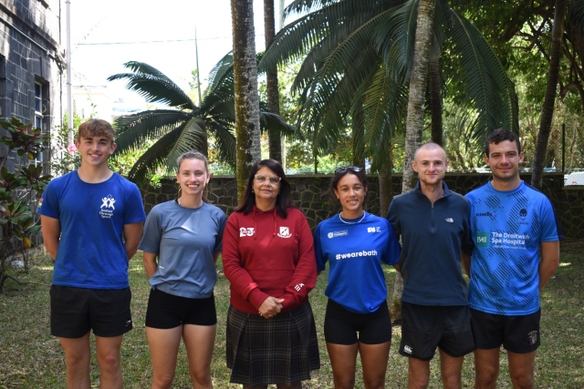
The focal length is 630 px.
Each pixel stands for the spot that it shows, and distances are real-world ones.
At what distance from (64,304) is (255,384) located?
1243 mm

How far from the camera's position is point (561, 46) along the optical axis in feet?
41.5

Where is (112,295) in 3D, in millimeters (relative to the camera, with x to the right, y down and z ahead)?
(-1093, 618, 3848)

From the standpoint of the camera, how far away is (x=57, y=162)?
47.2ft

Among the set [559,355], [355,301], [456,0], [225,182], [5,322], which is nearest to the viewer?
[355,301]

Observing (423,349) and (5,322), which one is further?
(5,322)

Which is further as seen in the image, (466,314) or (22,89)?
(22,89)

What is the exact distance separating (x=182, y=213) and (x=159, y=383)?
1035 millimetres

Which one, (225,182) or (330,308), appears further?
(225,182)

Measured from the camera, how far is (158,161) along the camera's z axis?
15.0 metres

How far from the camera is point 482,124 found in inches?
370

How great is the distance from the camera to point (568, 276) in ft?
36.3

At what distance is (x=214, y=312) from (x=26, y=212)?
6356mm

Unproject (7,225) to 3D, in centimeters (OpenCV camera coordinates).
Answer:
(-437, 48, 970)

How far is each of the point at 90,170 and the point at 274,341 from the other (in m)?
1.53

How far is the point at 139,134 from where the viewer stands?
1458cm

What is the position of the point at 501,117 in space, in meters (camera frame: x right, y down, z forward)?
(3.39, -1.24, 10.21)

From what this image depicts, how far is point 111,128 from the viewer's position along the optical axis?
3.99m

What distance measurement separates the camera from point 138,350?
6334 millimetres

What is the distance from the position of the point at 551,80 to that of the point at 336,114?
14.2 ft

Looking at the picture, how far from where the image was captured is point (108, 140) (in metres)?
3.94

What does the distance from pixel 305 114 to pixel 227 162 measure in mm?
5160

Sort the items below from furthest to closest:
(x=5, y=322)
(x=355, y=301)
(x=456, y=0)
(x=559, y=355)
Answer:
(x=456, y=0) → (x=5, y=322) → (x=559, y=355) → (x=355, y=301)
